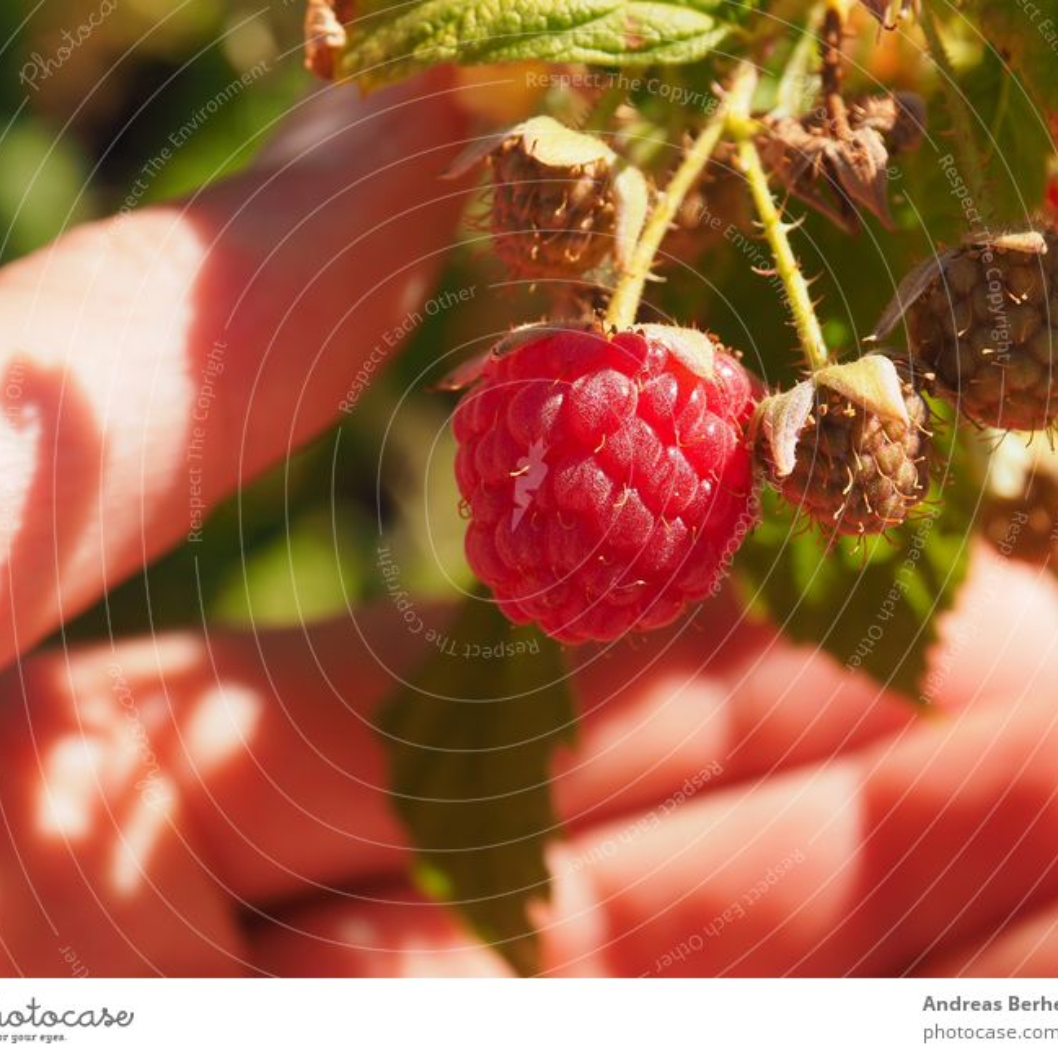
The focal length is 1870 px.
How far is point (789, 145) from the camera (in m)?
0.114
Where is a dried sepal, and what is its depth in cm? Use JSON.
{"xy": [843, 155], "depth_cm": 11.3}
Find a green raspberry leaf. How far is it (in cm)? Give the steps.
Position in the image: (483, 771)
Edges: (476, 599), (486, 941)
Apparent size = sqrt((486 - 476)**2 + (941 - 599)**2) = 342 px
Real size ~ 2.8 cm
Distance from the camera = focal length * real size / apparent size = 1870 * 2.8 / 342 = 15.3 cm
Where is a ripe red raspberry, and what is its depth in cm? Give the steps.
Position in the image: (605, 475)
Edges: (543, 628), (667, 328)
Apparent size = sqrt((667 - 543)**2 + (628 - 328)**2) = 325 px
Real size ~ 1.9 cm
Distance from the camera = focal length * real size / apparent size = 1870 * 1.9 / 325 = 10.9 cm
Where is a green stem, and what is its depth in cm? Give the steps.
Position in the image: (674, 199)
Edges: (608, 323), (749, 66)
Apparent size = sqrt((749 - 608)**2 + (323 - 66)**2) = 293 px
Real size ~ 1.7 cm
Distance from the camera = focal length * real size / apparent size = 1870 * 1.7 / 293 = 10.8 cm
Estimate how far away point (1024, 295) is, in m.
0.105
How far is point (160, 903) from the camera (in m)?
0.164
